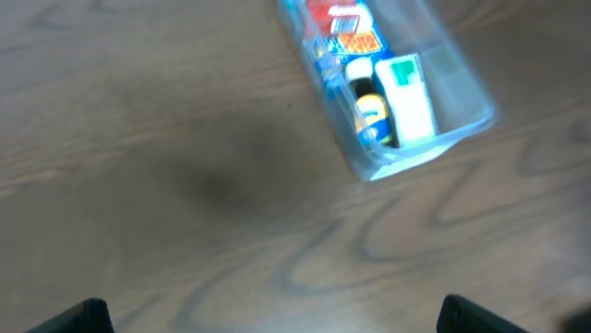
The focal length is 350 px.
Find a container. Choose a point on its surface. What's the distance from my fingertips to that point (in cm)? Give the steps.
Where the fingertips would meet: at (264, 314), depth ≈ 9.5 cm
Container: at (408, 28), depth ≈ 44.7 cm
Ahead = object depth − fingertip depth = 44.7 − 9.5 = 35.2 cm
Right of the fingertips ≈ 18.5 cm
Down from the fingertips ≈ -24.8 cm
Distance = √(ahead² + right² + down²) = √(35.2² + 18.5² + (-24.8)²) = 46.9 cm
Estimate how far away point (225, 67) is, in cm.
47.3
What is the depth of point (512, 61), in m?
0.48
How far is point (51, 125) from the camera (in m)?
0.45
